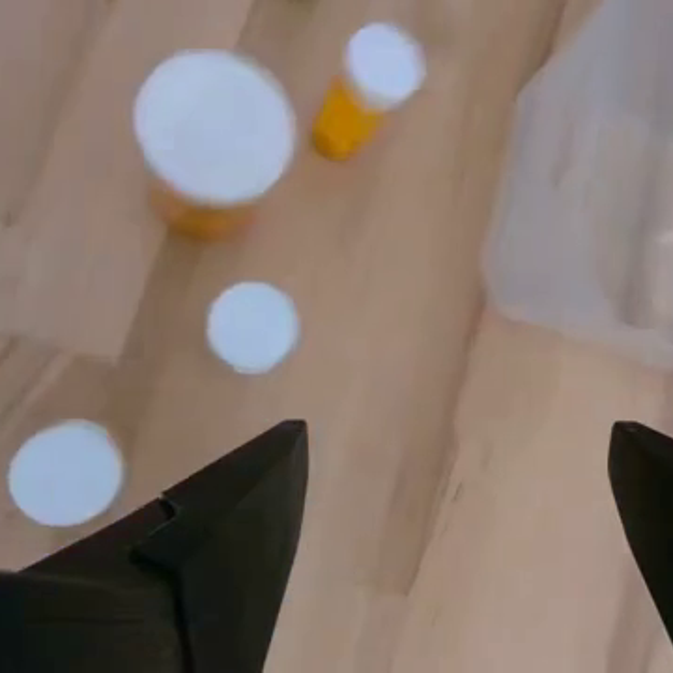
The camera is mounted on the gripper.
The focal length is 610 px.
- need the TCP aimed at the bottle at pixel (382, 75), camera frame up or down?
- up
- What's the planar correction from the current tool axis to the round white cap at pixel (66, 466)?
- 9.8 cm left, 2.8 cm down
- Along the gripper's forward direction, how far do the fingertips have left to the bottle at pixel (382, 75)?
- 12.1 cm
- Tool tip moves 2 cm along its heading. Still short of the round white cap at pixel (66, 466) afterwards?
- yes
- Lateral offset direction of the bottle at pixel (382, 75) relative to the TCP: left or right?
- left
